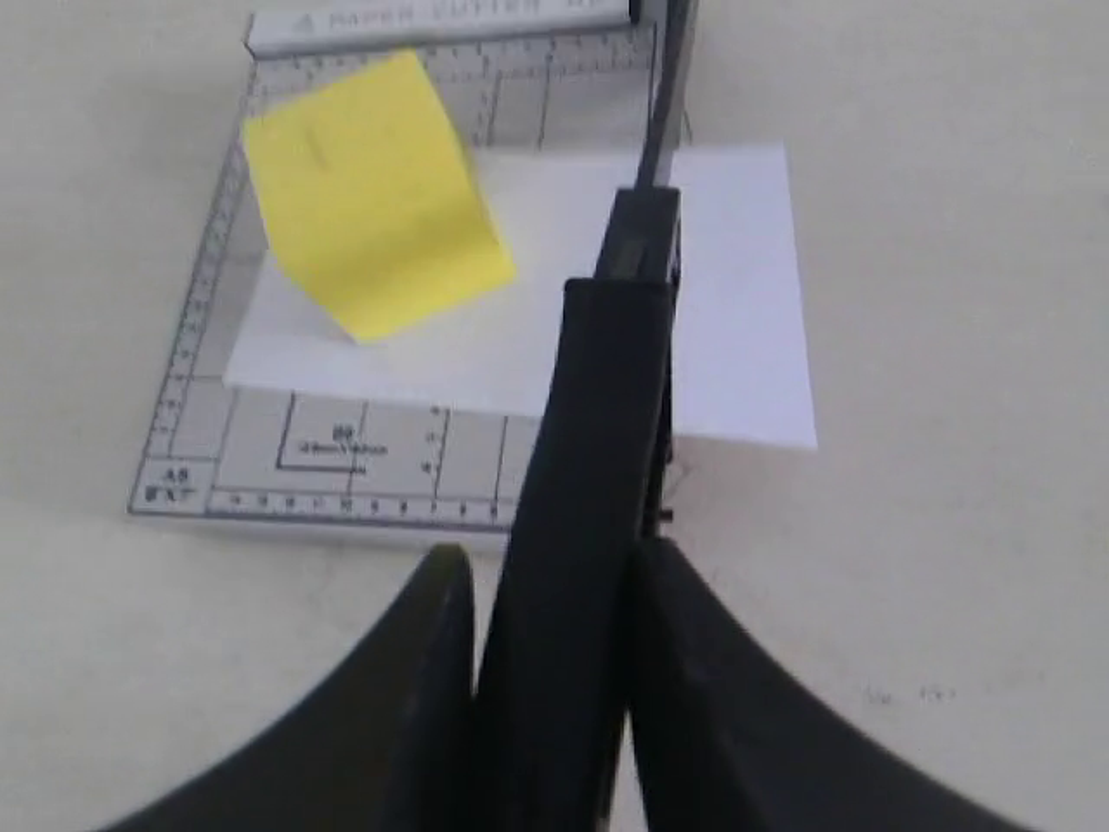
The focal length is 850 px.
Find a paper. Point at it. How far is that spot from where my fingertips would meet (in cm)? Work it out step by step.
Where the fingertips would meet: at (548, 606), depth ≈ 12.0 cm
Paper: at (375, 215), depth ≈ 24.0 cm
Ahead = object depth - fingertip depth = 24.0 - 12.0 = 12.0 cm
Right of the fingertips ≈ -4.9 cm
Down from the fingertips ≈ -7.8 cm
Distance = √(ahead² + right² + down²) = √(12.0² + (-4.9)² + (-7.8)²) = 15.1 cm
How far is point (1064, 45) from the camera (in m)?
0.314
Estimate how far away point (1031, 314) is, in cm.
28.1
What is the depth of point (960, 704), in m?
0.245
